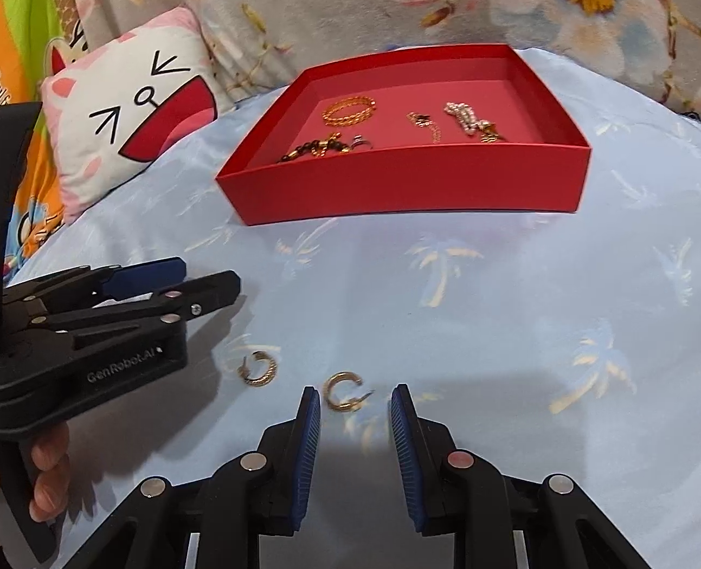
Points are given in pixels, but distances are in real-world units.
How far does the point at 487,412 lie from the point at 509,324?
4.6 cm

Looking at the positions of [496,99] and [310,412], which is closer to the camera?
[310,412]

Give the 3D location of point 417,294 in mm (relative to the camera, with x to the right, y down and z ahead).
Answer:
(34, 5, 167)

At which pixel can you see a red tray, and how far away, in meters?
[407, 183], 0.196 meters

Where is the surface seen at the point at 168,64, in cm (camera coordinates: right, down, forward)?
(-31.7, -39.7, 43.2)

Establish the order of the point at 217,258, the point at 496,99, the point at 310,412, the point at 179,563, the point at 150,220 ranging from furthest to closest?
the point at 150,220 > the point at 496,99 > the point at 217,258 > the point at 310,412 > the point at 179,563

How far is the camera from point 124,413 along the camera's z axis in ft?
0.497

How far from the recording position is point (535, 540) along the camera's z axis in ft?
0.170

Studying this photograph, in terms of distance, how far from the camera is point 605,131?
21.4 centimetres

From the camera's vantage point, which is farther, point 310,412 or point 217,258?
point 217,258

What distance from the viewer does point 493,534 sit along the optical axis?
4.8cm

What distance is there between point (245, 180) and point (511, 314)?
0.603 ft

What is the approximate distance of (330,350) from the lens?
155mm

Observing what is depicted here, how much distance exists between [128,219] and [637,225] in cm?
49.8

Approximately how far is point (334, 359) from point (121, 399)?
13.6 centimetres

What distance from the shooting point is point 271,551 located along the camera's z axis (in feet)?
0.309

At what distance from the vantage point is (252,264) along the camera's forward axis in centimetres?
21.5

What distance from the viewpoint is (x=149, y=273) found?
0.584ft
